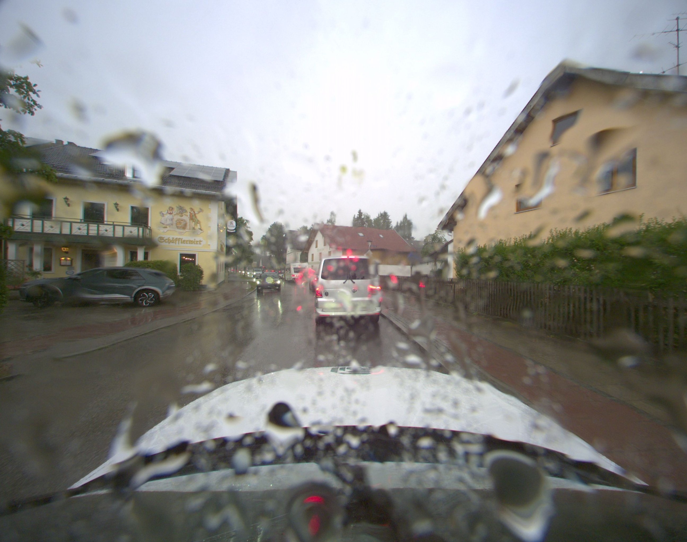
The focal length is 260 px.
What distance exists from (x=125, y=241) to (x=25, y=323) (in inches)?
395

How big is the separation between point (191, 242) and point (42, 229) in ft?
23.0

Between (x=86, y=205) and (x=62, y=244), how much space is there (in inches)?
104

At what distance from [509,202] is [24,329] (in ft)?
54.6

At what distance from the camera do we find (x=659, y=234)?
12.8ft

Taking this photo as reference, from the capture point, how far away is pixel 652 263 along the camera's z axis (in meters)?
3.76

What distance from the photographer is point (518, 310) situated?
21.5ft

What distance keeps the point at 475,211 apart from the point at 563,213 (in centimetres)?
401

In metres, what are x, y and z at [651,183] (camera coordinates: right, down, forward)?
(8.73, -2.46, 7.41)

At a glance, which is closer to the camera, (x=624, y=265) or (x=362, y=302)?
(x=624, y=265)

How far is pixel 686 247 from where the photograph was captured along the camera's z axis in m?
3.53

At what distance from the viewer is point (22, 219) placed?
541 inches

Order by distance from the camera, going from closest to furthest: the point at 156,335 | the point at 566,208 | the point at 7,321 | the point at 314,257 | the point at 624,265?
the point at 624,265, the point at 156,335, the point at 7,321, the point at 566,208, the point at 314,257

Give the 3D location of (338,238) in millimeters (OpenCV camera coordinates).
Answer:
(-1486, -4881, 40635)

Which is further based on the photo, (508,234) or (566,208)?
(508,234)

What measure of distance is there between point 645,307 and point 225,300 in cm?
1529

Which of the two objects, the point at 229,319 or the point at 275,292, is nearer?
the point at 229,319

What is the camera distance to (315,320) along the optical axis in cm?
658

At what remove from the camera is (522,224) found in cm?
1083

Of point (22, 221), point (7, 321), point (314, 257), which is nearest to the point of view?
point (7, 321)

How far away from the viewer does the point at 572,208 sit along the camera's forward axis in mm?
9199

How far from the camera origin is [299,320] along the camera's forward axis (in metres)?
6.60

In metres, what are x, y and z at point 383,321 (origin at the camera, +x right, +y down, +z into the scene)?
(0.91, 1.34, 6.71)
